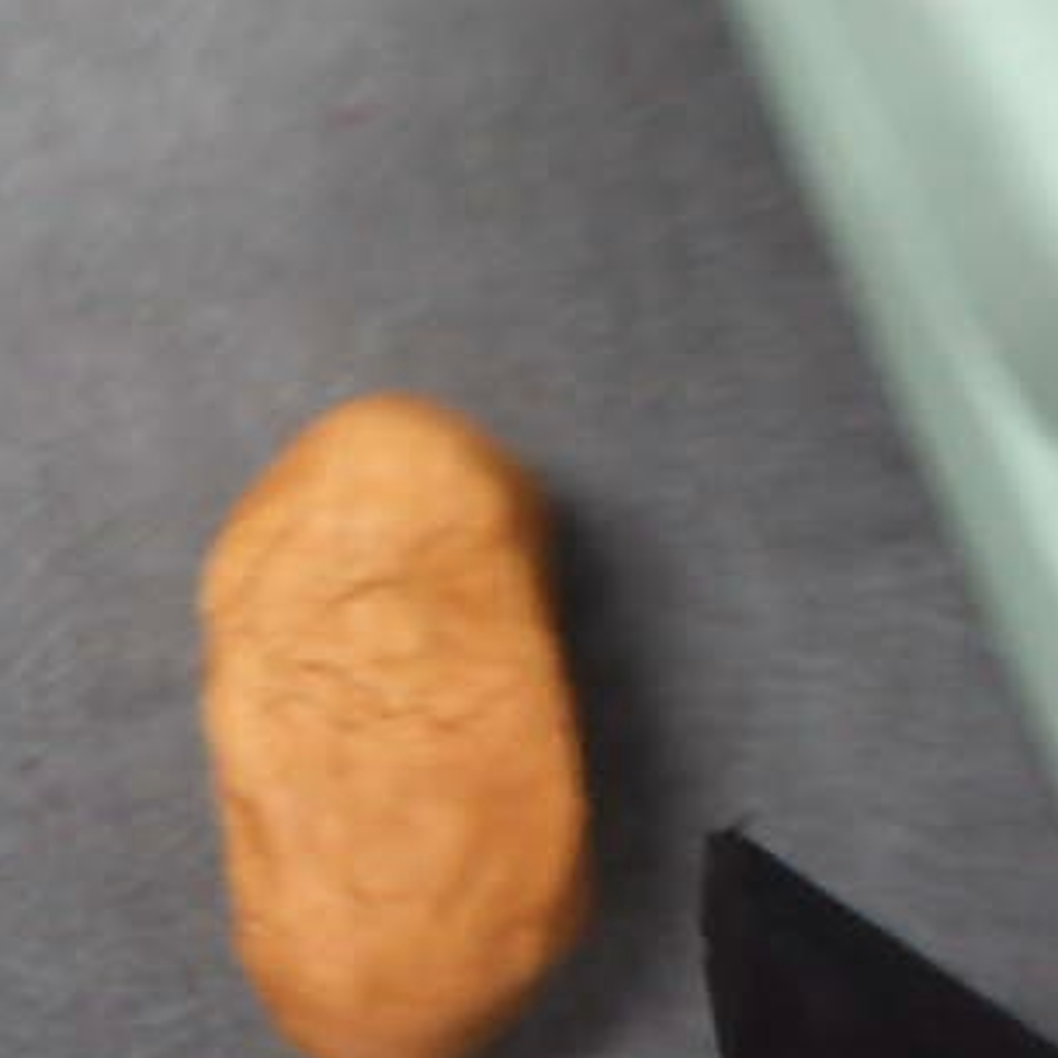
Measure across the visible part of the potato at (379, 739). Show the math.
Real span ≈ 4.9 cm
Edges: (208, 763), (576, 713)
Apparent span = √((576 - 208)² + (763 - 713)²) = 371 px
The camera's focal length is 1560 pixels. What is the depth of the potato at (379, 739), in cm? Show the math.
Depth = focal length · real span / apparent span = 1560 · 4.9 / 371 = 20.6 cm
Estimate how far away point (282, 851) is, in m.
0.200
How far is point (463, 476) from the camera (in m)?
0.217
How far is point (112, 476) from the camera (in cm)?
25.8
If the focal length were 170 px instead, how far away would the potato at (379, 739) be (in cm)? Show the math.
Depth = focal length · real span / apparent span = 170 · 4.9 / 371 = 2.2 cm
